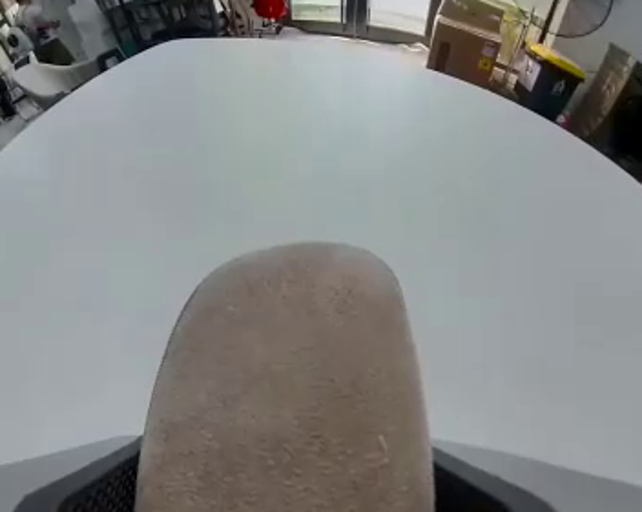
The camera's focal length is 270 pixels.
How far back from the spot at pixel (183,235) is the spot at pixel (146,68) along the optical axis in centimeters?
Answer: About 16.4cm.
What's the distance to the spot at pixel (126,175) from the camera position in centimeters?
Answer: About 19.7cm.
Distance from the spot at pixel (66,141) to the spot at pixel (183,235) in centimeters?
Answer: About 23.5cm.
The spot at pixel (66,141) vs the spot at pixel (55,186): is the first one farther from the camera?
Answer: Yes.
camera to the spot at pixel (59,132) distance pls
Measure in centimeters.
Answer: About 23.9cm.
From this vantage point, how far off is the spot at pixel (150,150) in centimeters?
Answer: About 21.6cm.
